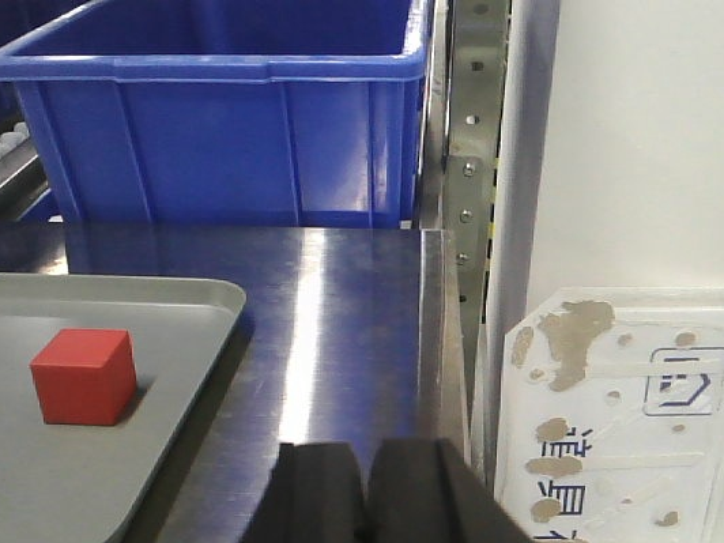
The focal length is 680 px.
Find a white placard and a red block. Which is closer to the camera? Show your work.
White placard: at (623, 436), depth ~ 86.0 cm
Red block: at (83, 377), depth ~ 32.0 cm
Depths: 32.0 < 86.0
Closer to the camera: red block
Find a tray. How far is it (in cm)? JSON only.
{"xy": [189, 291], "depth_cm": 43.9}
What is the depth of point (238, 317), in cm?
40.6
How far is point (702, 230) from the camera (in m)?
0.757
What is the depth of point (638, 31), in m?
0.664
